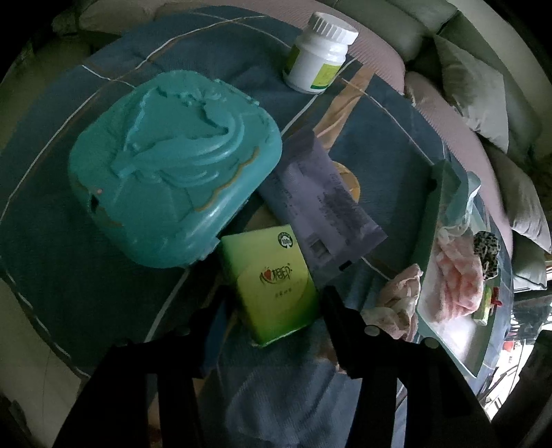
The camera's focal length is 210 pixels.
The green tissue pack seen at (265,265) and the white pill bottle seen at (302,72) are 205mm apart.
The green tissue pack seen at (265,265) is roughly 43mm across.
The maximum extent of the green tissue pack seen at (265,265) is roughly 61mm.
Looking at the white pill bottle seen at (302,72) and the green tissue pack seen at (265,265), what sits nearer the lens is the green tissue pack.
